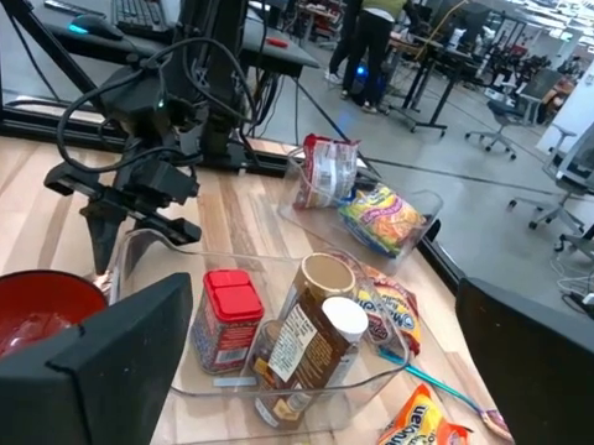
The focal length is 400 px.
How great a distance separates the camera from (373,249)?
0.657 m

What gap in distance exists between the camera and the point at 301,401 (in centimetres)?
35.1

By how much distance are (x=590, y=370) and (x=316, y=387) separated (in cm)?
30.0

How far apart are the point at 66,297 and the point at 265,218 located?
1.204 feet

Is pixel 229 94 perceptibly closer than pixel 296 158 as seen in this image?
Yes

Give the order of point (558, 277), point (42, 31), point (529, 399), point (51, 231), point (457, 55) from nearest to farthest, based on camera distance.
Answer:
point (529, 399) < point (51, 231) < point (42, 31) < point (558, 277) < point (457, 55)

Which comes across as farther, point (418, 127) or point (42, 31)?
point (418, 127)

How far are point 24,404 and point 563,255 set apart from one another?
391.0 cm

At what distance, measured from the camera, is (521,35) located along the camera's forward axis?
4809mm

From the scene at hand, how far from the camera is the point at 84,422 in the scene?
60 millimetres

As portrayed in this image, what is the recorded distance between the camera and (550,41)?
4.725m

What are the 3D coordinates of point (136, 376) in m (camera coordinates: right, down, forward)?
(-0.031, 0.029, 0.076)

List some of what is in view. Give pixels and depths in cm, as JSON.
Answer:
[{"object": "white cap", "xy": [347, 318], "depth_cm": 36.8}, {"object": "red-lidded jar", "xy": [229, 314], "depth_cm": 36.2}]

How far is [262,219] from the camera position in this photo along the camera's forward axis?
2.221 feet

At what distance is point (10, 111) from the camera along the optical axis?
26.40 inches

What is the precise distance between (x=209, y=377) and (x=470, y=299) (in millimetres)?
351

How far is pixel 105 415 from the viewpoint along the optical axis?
0.066 m

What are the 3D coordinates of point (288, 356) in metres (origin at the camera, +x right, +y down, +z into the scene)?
(-0.007, 0.122, 0.364)
